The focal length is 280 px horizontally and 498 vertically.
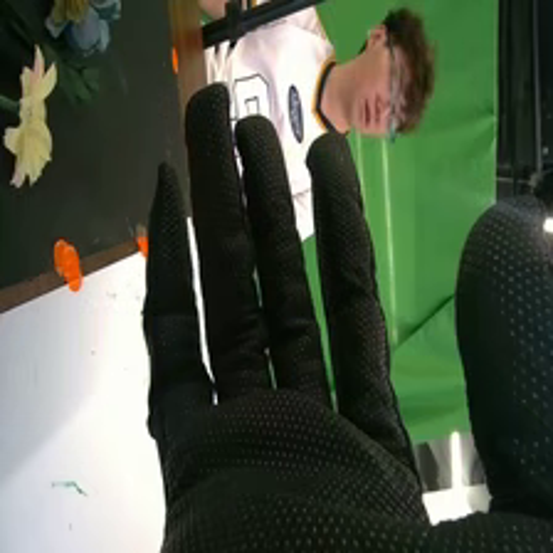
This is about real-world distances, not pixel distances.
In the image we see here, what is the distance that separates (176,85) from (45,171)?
0.209 meters

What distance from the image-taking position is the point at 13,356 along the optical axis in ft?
0.463

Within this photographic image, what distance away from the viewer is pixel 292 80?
0.835 m

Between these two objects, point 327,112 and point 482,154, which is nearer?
point 327,112

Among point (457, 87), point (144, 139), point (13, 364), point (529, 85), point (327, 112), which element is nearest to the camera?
point (13, 364)

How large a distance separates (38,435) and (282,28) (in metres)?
0.815

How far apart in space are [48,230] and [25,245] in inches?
0.56

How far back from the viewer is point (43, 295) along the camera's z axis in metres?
0.158

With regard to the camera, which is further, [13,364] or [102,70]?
[102,70]

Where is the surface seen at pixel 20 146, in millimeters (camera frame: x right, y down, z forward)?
(-142, -39, 152)

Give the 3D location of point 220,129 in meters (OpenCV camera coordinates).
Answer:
(-0.022, -0.031, 0.107)

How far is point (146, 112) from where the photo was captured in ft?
0.912

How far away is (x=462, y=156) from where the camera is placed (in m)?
1.246

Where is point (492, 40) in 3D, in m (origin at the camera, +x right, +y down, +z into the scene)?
(0.891, -0.550, 1.155)

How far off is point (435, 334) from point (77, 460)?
4.911 feet

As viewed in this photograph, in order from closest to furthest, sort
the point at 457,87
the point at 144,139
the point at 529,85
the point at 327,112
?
the point at 144,139
the point at 327,112
the point at 457,87
the point at 529,85

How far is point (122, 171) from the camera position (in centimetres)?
23.4

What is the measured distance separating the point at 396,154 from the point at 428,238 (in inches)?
11.01

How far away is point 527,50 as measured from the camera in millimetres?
1998

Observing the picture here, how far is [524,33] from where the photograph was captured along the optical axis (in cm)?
198.9

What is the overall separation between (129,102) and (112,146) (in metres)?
0.041

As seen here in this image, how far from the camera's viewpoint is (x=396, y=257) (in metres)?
1.354

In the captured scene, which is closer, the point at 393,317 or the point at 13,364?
the point at 13,364
